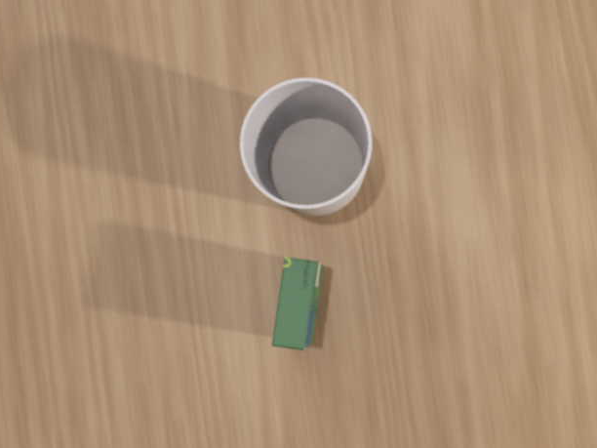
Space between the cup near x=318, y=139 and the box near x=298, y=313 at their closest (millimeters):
20
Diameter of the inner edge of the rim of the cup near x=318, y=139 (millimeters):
49
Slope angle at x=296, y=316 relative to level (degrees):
0
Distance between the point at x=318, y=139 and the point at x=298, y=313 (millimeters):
92
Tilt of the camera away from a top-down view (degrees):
6
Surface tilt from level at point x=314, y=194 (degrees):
0
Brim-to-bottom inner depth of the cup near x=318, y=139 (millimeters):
63
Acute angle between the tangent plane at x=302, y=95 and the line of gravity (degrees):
3
